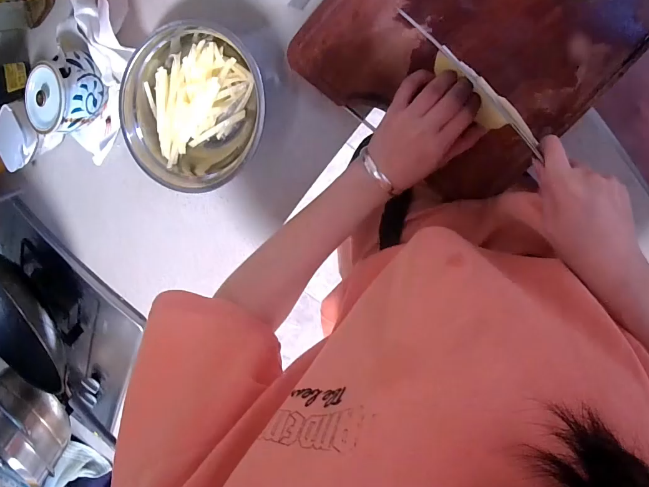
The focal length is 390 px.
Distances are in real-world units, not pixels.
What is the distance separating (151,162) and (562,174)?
414 mm

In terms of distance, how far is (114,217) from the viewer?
0.528 meters

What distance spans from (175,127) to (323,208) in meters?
0.205

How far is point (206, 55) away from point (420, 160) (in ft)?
0.835

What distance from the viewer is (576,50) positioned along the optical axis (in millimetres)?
280

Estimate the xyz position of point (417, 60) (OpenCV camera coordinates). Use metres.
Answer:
(0.083, -0.174, 0.327)

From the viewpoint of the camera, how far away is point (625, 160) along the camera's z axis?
0.345 metres

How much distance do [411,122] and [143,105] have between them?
31.3 cm

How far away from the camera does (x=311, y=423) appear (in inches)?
7.02

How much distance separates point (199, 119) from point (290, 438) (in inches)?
13.67

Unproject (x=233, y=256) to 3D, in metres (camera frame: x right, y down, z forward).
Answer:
(-0.124, 0.018, 0.513)

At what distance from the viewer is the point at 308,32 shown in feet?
1.120

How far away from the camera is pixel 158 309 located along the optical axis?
0.317 metres

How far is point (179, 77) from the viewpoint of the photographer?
1.250ft

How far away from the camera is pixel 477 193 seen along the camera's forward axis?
0.372 metres

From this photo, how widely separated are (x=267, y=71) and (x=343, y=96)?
0.100 meters

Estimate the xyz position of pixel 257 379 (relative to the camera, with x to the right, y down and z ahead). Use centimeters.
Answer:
(-5.1, 9.8, 26.5)

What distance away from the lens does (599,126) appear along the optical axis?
1.129 ft
